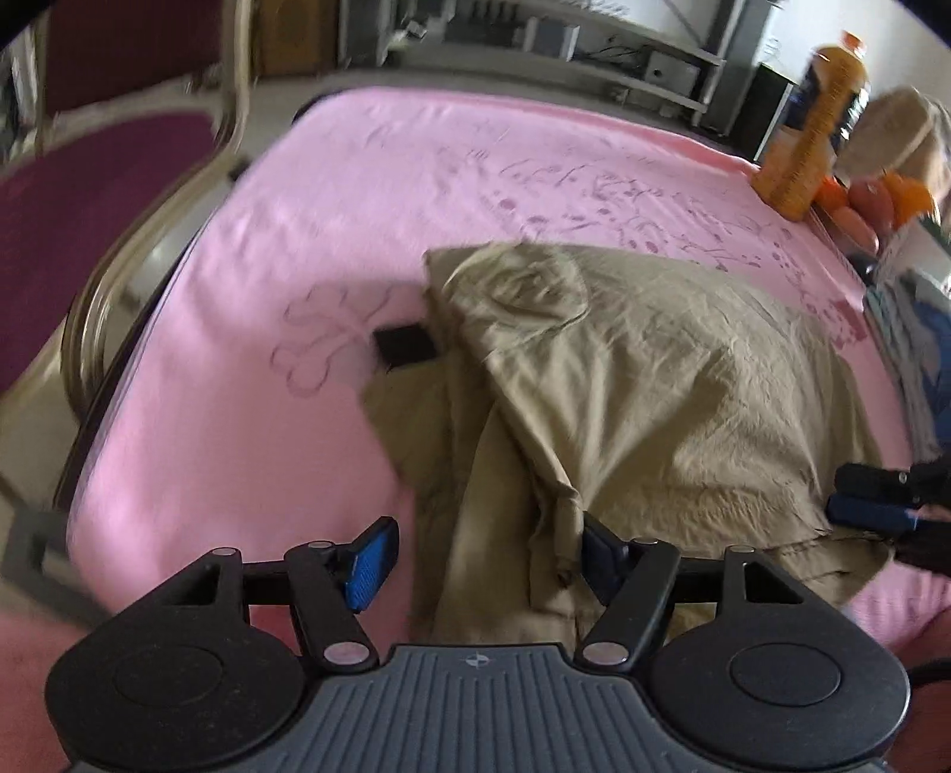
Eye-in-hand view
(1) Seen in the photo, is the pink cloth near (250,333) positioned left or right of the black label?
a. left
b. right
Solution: a. left
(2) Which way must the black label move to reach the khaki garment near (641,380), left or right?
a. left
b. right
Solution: b. right
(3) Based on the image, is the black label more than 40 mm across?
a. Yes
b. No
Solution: b. No
